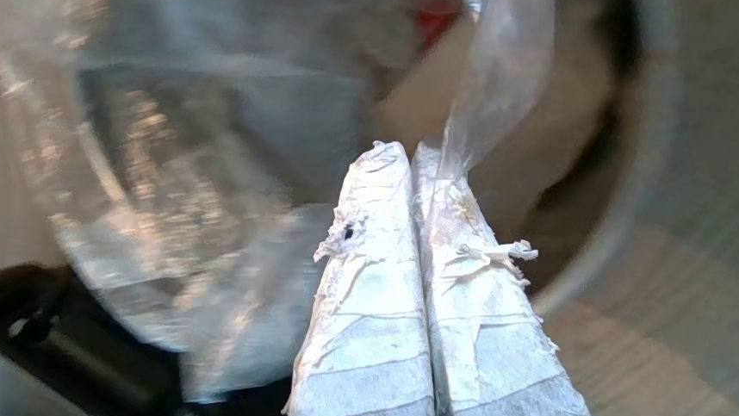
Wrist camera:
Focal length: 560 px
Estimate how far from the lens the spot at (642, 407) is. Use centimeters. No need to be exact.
51 centimeters from the camera.

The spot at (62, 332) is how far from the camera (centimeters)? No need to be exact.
Maybe 40 centimeters.

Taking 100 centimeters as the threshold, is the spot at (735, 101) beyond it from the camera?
no

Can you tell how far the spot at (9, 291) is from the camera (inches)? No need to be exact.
The spot at (9, 291) sits about 16 inches away.

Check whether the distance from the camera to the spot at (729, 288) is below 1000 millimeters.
yes

